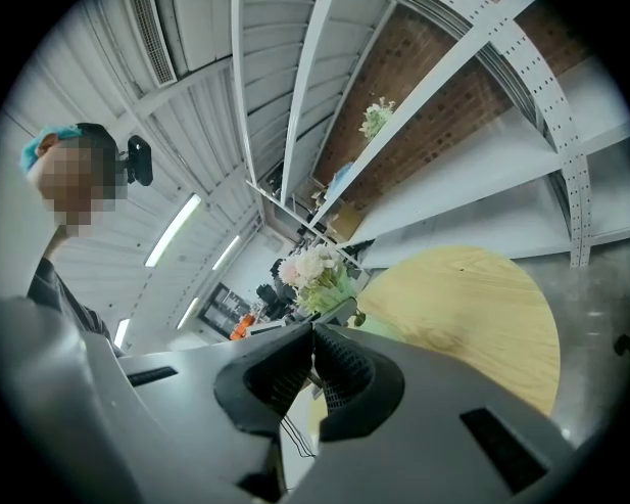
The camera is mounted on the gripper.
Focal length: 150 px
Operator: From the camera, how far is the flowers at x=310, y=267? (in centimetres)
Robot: 25.2 centimetres
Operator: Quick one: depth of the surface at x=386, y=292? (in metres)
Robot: 0.440 metres
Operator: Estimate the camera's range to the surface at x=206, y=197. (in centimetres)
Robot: 246.8 centimetres
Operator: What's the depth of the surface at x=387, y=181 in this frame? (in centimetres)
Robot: 138.2 centimetres
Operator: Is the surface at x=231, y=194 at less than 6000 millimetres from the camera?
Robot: yes
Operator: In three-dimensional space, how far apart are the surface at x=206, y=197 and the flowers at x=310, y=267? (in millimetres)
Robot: 3177 millimetres
